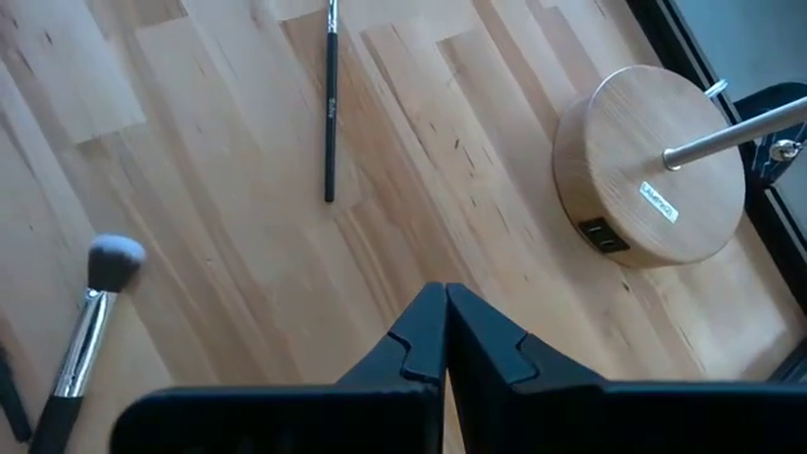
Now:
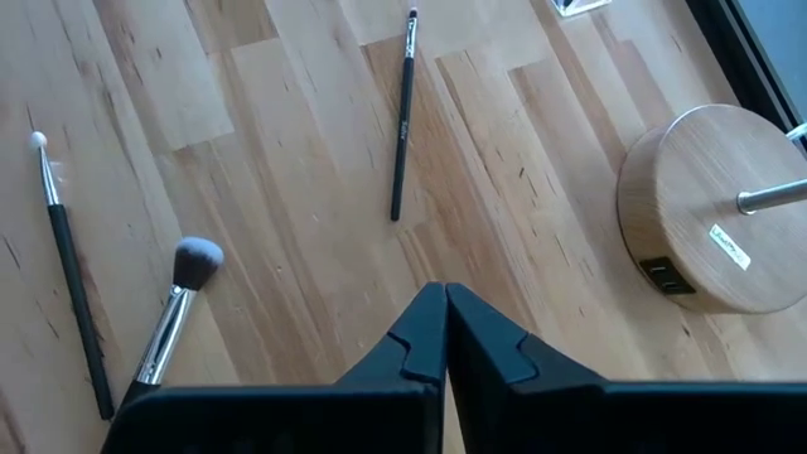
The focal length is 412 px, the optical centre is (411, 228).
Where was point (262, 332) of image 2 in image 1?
[196, 329]
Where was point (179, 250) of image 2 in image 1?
[93, 250]
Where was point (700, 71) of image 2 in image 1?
[624, 35]
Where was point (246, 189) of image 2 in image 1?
[165, 180]
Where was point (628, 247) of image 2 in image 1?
[566, 210]
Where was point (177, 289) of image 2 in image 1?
[93, 292]
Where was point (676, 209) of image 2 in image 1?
[608, 170]
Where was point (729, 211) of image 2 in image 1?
[656, 168]
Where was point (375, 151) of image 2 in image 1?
[303, 132]
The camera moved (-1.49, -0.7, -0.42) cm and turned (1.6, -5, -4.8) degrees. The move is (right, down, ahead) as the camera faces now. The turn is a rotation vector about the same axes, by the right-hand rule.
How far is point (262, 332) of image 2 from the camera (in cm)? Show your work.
Same point in image 1: (196, 329)
Lens distortion: small
Without the rotation = (196, 329) rotated by (-1.6, 5, 4.8) degrees = (231, 321)
Disparity in x = 231 − 262 = -31 px
Pixels from centre = 231 − 411 = -180 px
Depth = (focal length × move right − pixels from centre × move ahead) / disparity = (412 × (-1.49) − (-180) × (-0.42)) / (-31) = (-613.88 − 75.6) / (-31) = -689.48 / (-31) = 22.2 cm
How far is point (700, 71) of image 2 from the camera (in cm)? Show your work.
Same point in image 1: (624, 35)
Lens distortion: small
Without the rotation = (624, 35) rotated by (-1.6, 5, 4.8) degrees = (685, 60)
Disparity in x = 685 − 700 = -15 px
Pixels from centre = 685 − 411 = 274 px
Depth = (focal length × move right − pixels from centre × move ahead) / disparity = (412 × (-1.49) − 274 × (-0.42)) / (-15) = (-613.88 − (-115.08)) / (-15) = -498.8 / (-15) = 33.3 cm
